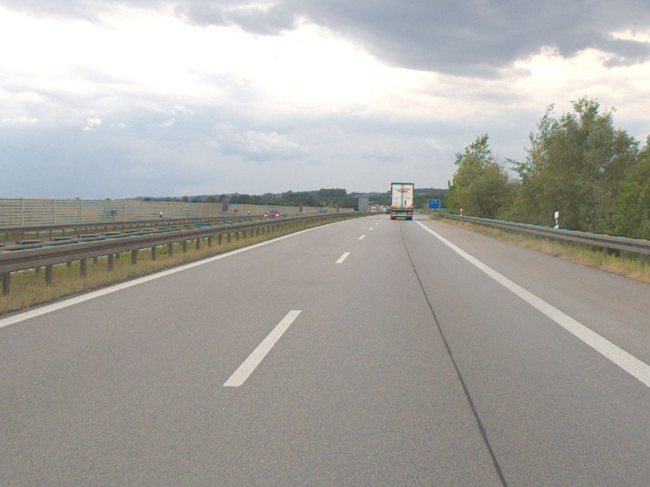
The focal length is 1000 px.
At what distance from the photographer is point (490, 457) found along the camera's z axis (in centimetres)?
606

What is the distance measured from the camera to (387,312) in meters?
14.1

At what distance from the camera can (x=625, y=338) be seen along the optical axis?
37.1ft

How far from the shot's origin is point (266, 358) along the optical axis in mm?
10008

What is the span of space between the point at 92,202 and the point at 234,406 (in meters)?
64.9

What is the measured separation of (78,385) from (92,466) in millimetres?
2792

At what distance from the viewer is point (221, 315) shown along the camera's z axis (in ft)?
45.5

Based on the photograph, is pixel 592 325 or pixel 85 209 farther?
pixel 85 209

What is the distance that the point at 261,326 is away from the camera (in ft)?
41.1

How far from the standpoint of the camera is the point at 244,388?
837 cm

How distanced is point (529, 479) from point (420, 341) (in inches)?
219

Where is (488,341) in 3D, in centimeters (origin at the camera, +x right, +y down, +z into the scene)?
(184, 105, 1119)

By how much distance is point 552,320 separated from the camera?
43.1ft

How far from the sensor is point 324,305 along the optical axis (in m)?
15.0

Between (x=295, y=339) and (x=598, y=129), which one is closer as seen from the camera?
(x=295, y=339)

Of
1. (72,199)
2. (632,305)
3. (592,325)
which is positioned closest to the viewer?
(592,325)

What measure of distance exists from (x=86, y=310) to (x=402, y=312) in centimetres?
442

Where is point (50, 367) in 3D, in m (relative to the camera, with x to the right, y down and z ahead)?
(-2.51, 1.08, 9.53)

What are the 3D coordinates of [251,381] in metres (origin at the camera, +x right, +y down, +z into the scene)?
(-0.62, 1.12, 8.72)

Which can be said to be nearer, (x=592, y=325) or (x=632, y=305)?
(x=592, y=325)

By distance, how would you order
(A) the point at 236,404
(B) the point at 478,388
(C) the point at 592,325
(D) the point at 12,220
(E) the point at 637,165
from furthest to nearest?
(D) the point at 12,220
(E) the point at 637,165
(C) the point at 592,325
(B) the point at 478,388
(A) the point at 236,404

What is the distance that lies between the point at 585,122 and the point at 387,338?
36.8 metres

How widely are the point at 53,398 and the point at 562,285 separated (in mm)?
12560
